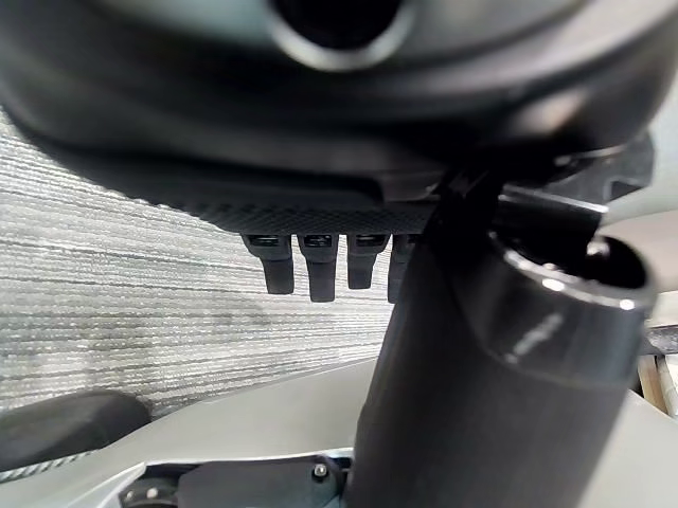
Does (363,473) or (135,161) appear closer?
(135,161)

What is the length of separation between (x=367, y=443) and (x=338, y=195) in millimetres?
61

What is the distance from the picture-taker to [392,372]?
0.233 feet

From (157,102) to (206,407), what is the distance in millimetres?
248

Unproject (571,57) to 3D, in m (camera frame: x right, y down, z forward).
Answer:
(0.030, -0.028, 0.044)

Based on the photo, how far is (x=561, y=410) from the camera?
0.180 ft

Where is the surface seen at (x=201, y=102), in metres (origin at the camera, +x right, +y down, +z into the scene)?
(-0.022, -0.023, 0.046)

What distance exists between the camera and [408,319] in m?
0.068

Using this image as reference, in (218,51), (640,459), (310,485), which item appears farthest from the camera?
(640,459)

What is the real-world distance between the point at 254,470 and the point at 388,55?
0.119 m

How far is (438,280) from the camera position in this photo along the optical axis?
60 mm

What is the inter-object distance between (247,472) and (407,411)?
0.069 m

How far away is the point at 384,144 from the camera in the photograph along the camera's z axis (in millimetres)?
52

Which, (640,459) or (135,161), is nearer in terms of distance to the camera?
(135,161)

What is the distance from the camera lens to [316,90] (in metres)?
0.045

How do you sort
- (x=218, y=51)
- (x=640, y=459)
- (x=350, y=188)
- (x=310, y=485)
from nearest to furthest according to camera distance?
(x=218, y=51) → (x=350, y=188) → (x=310, y=485) → (x=640, y=459)

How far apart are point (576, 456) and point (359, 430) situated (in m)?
0.050

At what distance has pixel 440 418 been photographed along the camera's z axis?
2.41 inches

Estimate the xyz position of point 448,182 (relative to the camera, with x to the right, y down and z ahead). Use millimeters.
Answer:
(18, -15, 60)

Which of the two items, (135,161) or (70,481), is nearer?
(135,161)

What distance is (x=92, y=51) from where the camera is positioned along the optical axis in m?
0.042

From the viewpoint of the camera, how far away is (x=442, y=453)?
63mm
